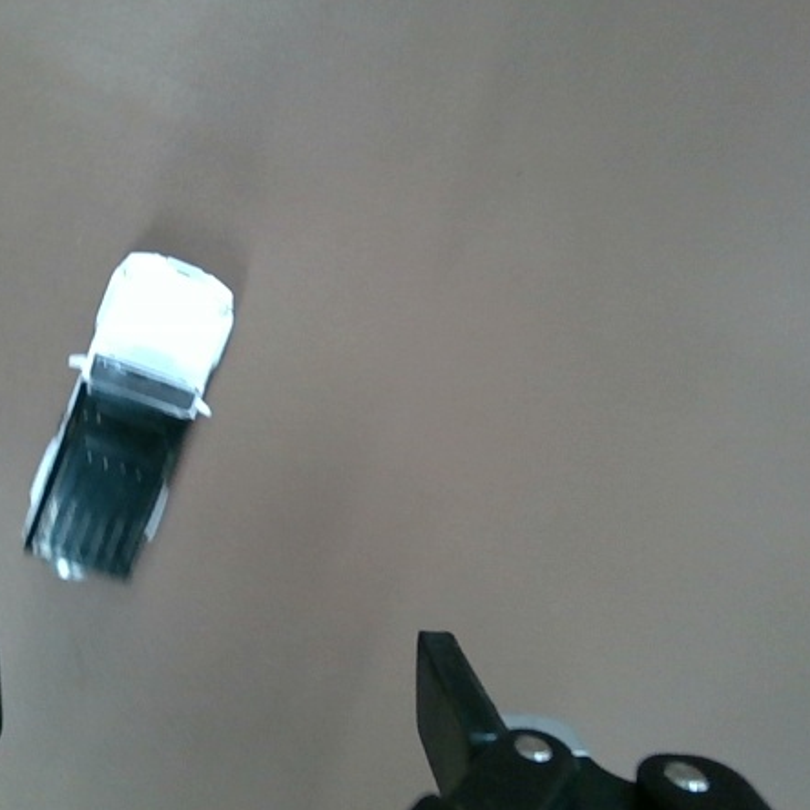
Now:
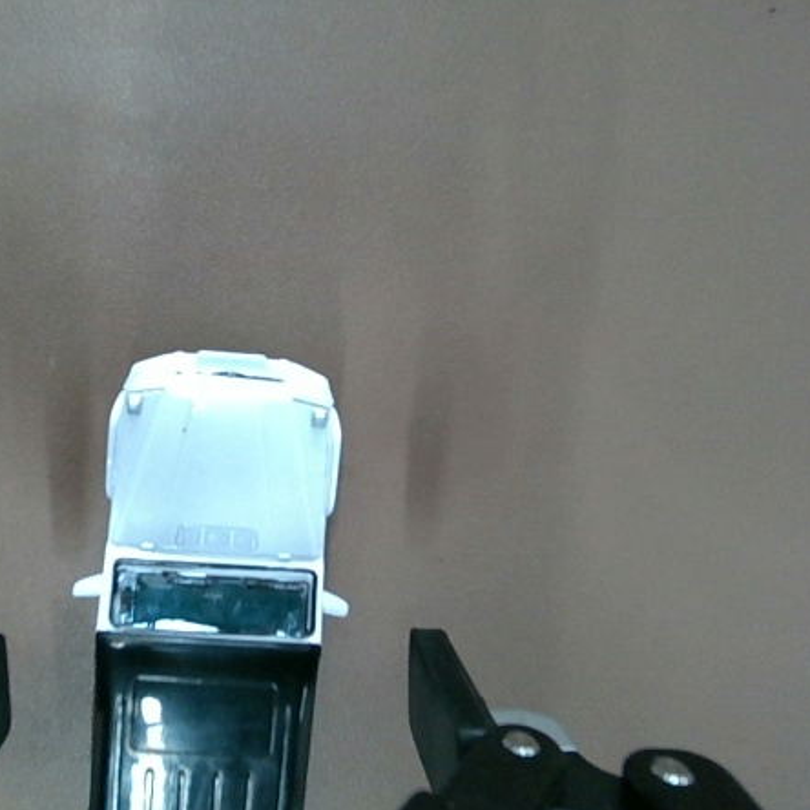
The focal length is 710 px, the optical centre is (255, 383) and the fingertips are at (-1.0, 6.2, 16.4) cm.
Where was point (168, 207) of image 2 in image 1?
[172, 173]
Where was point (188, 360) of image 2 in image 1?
[161, 260]
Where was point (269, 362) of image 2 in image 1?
[203, 274]
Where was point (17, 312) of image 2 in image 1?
[68, 206]
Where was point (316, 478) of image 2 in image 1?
[213, 342]
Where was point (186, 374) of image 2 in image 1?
[158, 268]
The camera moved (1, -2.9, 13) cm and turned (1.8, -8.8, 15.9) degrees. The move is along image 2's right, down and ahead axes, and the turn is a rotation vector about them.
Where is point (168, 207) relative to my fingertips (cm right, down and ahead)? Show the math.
Match in image 1: (172, 173)
Lens distortion: small
With the camera's turn undone = (172, 173) rotated by (-1.8, 8.8, -15.9) degrees = (230, 214)
Parallax in x = 230 - 168 = 62 px
Pixels from centre = 230 - 255 = -25 px
Depth = (focal length · move right - pixels from centre · move ahead) / parallax = (710 · 1 - (-25) · 13) / 62 = (710 - (-325)) / 62 = 1035 / 62 = 16.7 cm
Right of the camera = (x - centre x) · depth / focal length = (168 - 255) · 16.7 / 710 = -2.0 cm
Down from the camera = (y - centre y) · depth / focal length = (207 - 383) · 16.7 / 710 = -4.1 cm
Offset = (right, down, depth) - fingertips = (-2.0, -4.1, 16.7) - (-1.0, 6.2, 16.4) = (-1.0, -10.3, 0.3) cm
Would the fingertips close on that exact spot? no
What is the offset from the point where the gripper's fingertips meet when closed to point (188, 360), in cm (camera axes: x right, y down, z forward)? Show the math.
Match in image 1: (161, 260)
Lens distortion: small
With the camera's turn undone = (161, 260) rotated by (-1.8, 8.8, -15.9) degrees = (243, 299)
Parallax in y = 299 - 360 = -61 px
Pixels from centre = 299 - 383 = -84 px
Depth = (focal length · move down - pixels from centre · move ahead) / parallax = (710 · (-2.9) - (-84) · 13) / (-61) = (-2059 - (-1092)) / (-61) = -967 / (-61) = 15.9 cm
Right of the camera = (x - centre x) · depth / focal length = (188 - 255) · 15.9 / 710 = -1.5 cm
Down from the camera = (y - centre y) · depth / focal length = (360 - 383) · 15.9 / 710 = -0.5 cm
Offset = (right, down, depth) - fingertips = (-1.5, -0.5, 15.9) - (-1.0, 6.2, 16.4) = (-0.5, -6.7, -0.5) cm
Would the fingertips close on that exact spot? no
